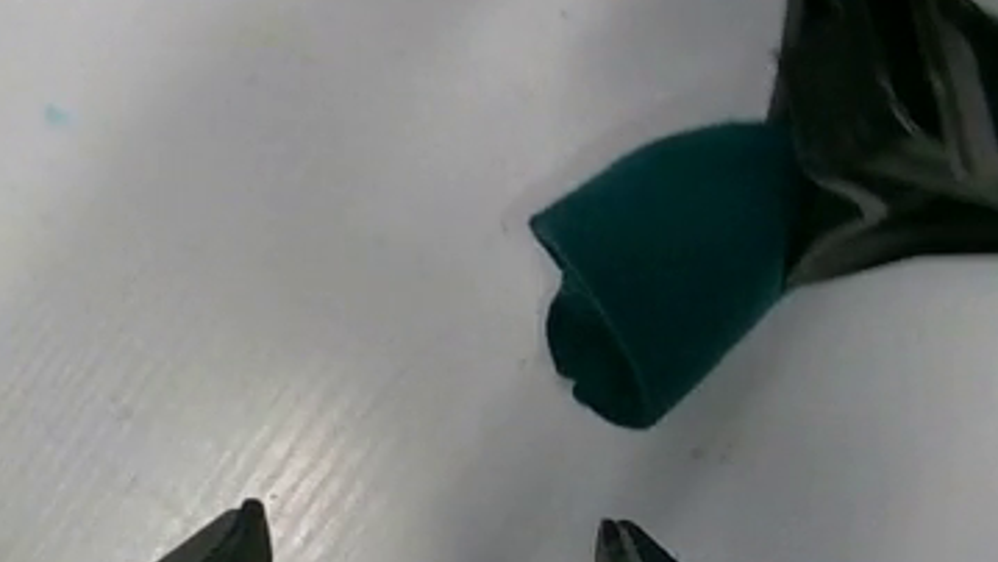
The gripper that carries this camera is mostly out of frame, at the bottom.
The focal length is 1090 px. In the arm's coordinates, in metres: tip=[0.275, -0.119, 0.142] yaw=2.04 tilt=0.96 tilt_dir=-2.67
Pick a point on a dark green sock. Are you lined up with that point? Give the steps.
Dark green sock: at (665, 249)
Going straight down, the gripper lands at: (457, 522)
Gap right in the image ≈ 0.045 m
Gap up in the image ≈ 0.060 m
Image right, in the arm's axes = (cos(yaw), sin(yaw)) = (cos(2.04), sin(2.04)) = (-0.452, 0.892)
Image up, in the arm's axes = (-sin(yaw), cos(yaw)) = (-0.892, -0.452)
Move = gap right * image right + gap up * image up = 0.045 * (-0.452, 0.892) + 0.060 * (-0.892, -0.452) = (-0.074, 0.013) m
Goal = tip + move = (0.275, -0.119) + (-0.074, 0.013) = (0.201, -0.106) m
Length of the move = sqrt((-0.074)^2 + 0.013^2) = 0.075 m
Lined up (within 0.02 m)? 0.075 >= 0.02, so no
